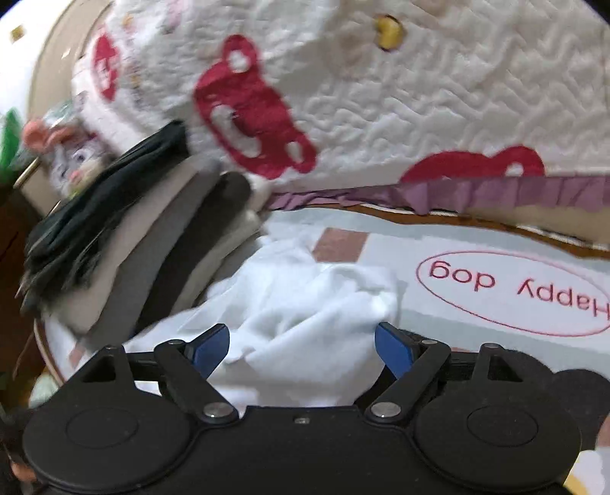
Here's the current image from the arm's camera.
- Compute the norm of the vector from the spot at pixel (154, 201) to the spot at pixel (88, 216). (in centimeters)
- 9.6 centimetres
- The spot at pixel (154, 201) is how far from the camera in centimeters?
- 31.5 centimetres
- How far is the spot at pixel (305, 122) from where the picture was taken in centimeters?
- 36.3 centimetres
- How far is the spot at pixel (483, 145) from the spot at pixel (349, 412) in centimeters?
- 32.6 centimetres
- How far off is the spot at pixel (88, 216) from whoever took this picture in centimeters?
- 23.2 centimetres
- Work out how far the spot at pixel (305, 122) is from the spot at pixel (505, 234). (in centimeters)
- 31.3 centimetres
- What's the z-distance of the spot at pixel (114, 240) from the camera in centimeters?
- 26.4 centimetres
- Does the spot at pixel (483, 145) sit beyond the 10 centimetres mark from the camera? True or false?
- true
